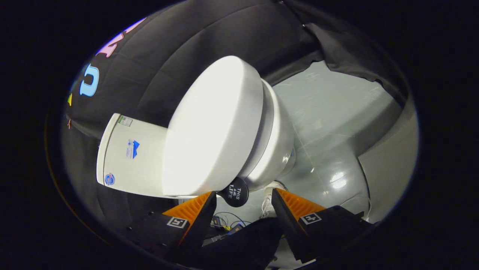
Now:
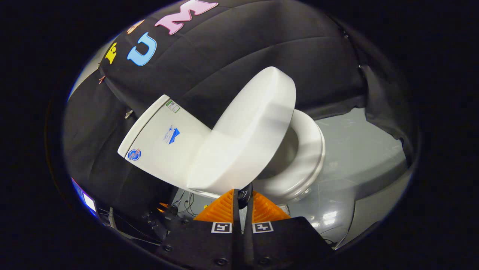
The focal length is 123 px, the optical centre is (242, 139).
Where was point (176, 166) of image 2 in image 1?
[149, 178]
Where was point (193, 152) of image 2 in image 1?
[159, 159]
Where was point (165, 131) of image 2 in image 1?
[126, 147]
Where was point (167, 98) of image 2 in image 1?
[117, 115]
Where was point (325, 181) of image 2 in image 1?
[310, 142]
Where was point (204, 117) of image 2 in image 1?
[162, 119]
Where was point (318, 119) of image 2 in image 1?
[279, 82]
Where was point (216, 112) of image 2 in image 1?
[170, 111]
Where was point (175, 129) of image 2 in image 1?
[134, 142]
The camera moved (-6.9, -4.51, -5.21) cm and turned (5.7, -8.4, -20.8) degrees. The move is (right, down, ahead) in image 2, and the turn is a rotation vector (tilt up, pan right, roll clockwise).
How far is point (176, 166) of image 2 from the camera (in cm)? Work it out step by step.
In image 1: (149, 178)
Lens distortion: too large to triangulate
Depth by eye ≈ 40.2 cm
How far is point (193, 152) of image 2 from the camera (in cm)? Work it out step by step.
In image 1: (159, 159)
Lens distortion: too large to triangulate
Depth by eye ≈ 47.6 cm
